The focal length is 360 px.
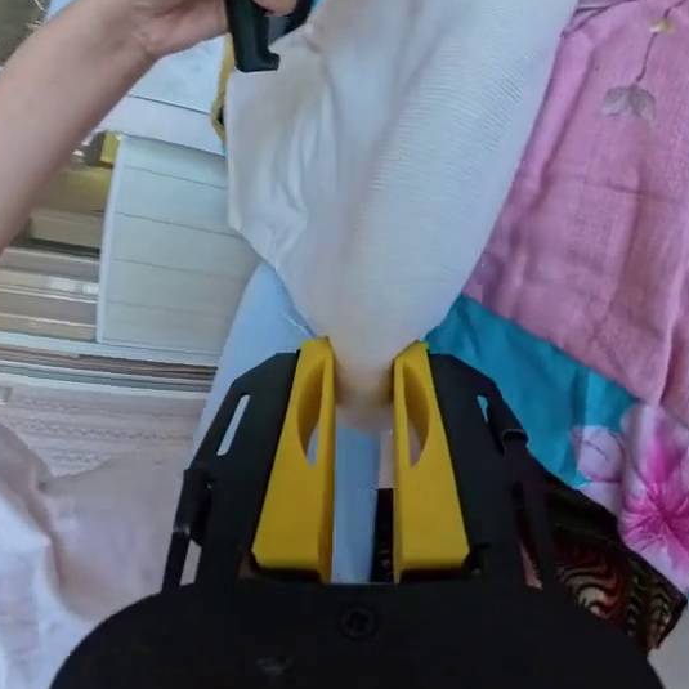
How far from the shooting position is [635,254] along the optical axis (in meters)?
0.12

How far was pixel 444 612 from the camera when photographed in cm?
4.5

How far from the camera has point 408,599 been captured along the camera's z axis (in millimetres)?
48

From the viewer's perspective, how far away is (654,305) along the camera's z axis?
0.367 ft

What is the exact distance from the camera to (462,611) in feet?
0.15

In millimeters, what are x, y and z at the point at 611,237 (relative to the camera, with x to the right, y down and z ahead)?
(114, -46, 127)

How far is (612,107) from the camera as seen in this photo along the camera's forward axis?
11.8cm

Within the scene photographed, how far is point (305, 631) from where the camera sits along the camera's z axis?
0.04m

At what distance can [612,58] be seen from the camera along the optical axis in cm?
11.3

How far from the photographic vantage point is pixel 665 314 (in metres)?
0.11

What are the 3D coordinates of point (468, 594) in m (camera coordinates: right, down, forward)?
(0.019, 0.039, 0.047)
